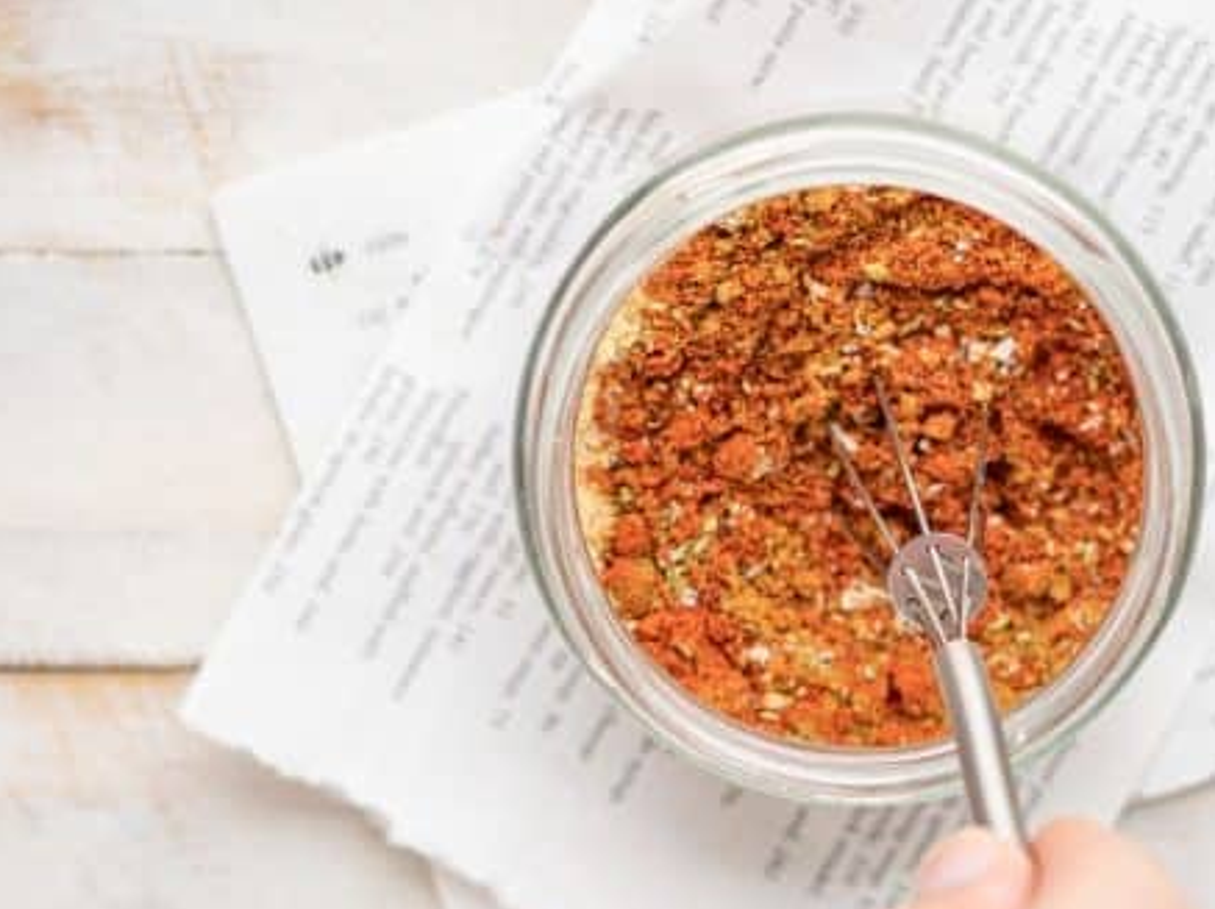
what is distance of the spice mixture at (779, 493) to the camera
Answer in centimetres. Roughly 45.0 cm from the viewpoint.
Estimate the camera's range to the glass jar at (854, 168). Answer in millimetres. 455 mm, roughly.
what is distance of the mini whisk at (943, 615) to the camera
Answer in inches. The depth is 17.0 in.
